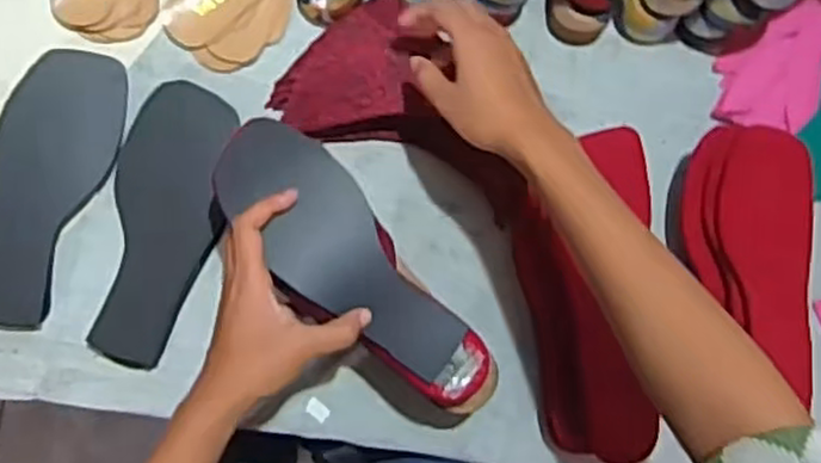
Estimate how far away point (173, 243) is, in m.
0.636
